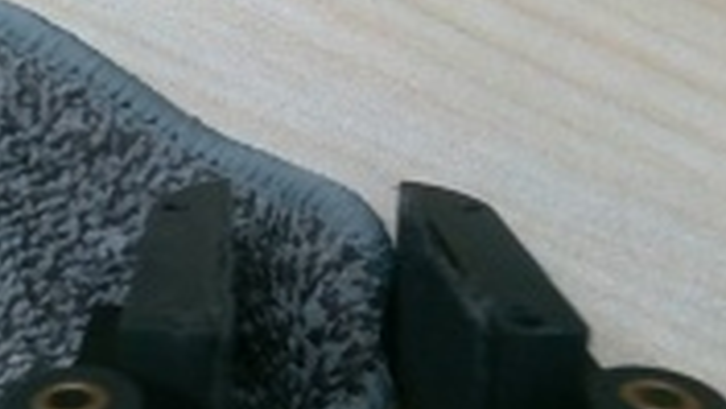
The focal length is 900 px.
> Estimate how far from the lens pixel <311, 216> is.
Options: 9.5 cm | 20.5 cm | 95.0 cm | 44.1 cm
9.5 cm
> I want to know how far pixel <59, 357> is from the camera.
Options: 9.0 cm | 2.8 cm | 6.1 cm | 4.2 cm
9.0 cm
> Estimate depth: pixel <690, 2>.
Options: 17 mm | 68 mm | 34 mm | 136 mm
136 mm
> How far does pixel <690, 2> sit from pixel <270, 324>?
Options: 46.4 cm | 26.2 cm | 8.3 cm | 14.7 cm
8.3 cm
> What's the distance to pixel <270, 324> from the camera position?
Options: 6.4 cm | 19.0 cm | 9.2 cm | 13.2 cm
9.2 cm
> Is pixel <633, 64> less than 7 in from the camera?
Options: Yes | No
Yes
